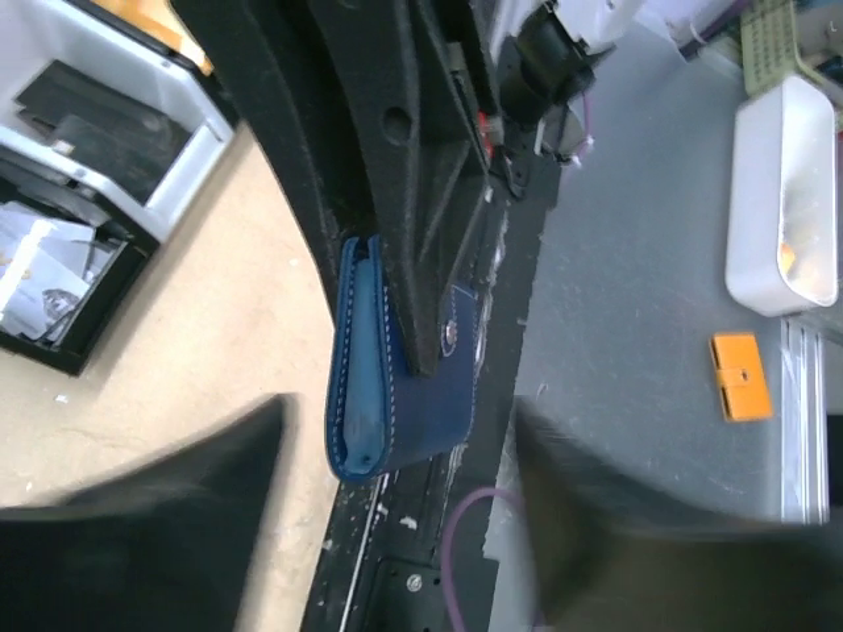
Tell the distance of the fingers tips to the card holder at x=390, y=418. (Unit: cm) Leave out the unit. -> 0.4
